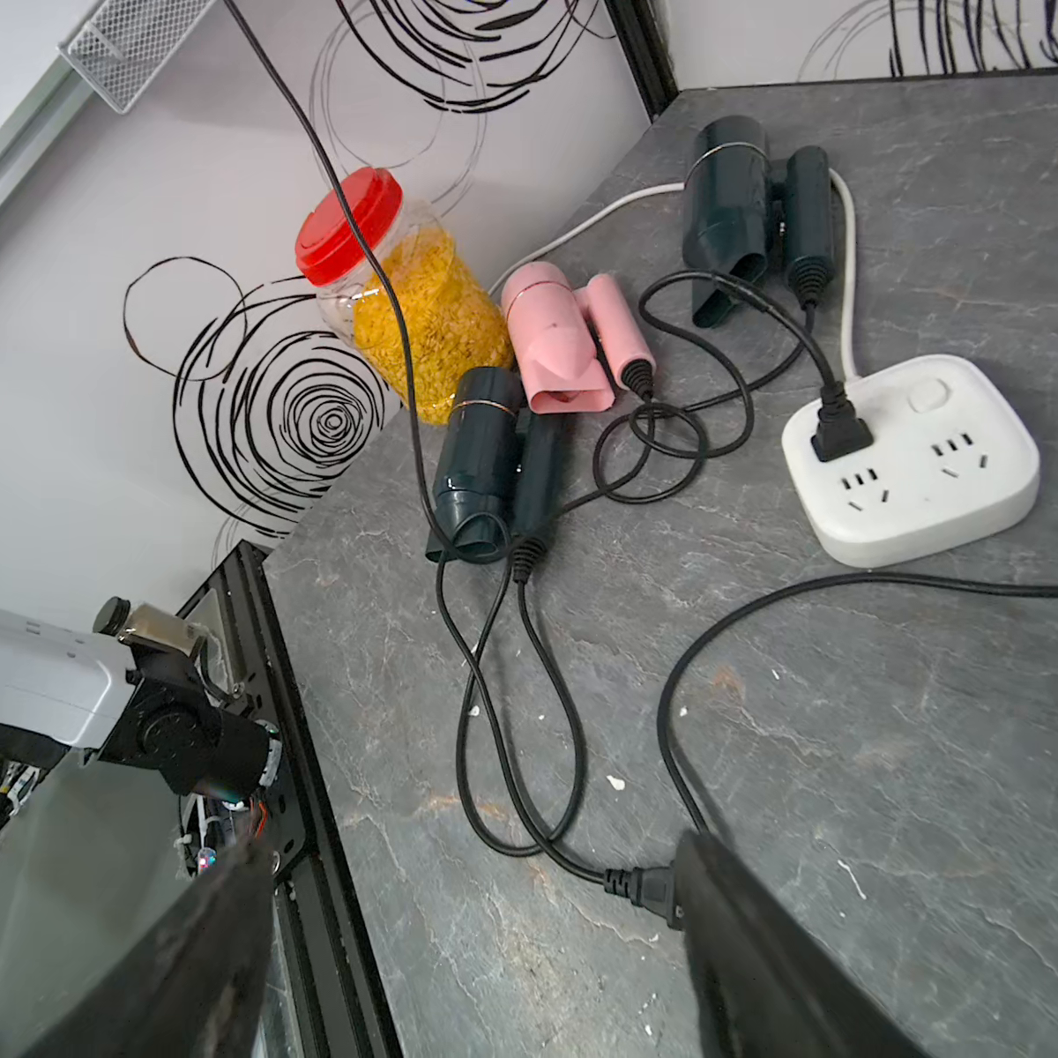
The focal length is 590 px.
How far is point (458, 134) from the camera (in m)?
0.656
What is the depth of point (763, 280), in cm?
44.9
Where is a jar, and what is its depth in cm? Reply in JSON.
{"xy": [459, 336], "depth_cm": 54.6}
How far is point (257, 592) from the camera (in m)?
0.671
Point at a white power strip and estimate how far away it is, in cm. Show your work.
Pixel: (942, 482)
Edge pixels: (881, 371), (945, 550)
Apparent size = √((945 - 881)² + (550 - 371)²) = 190 px
Real size ≈ 9.9 cm
Depth = focal length × real size / apparent size = 590 × 9.9 / 190 = 30.7 cm
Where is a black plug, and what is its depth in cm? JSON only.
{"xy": [841, 431], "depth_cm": 31.7}
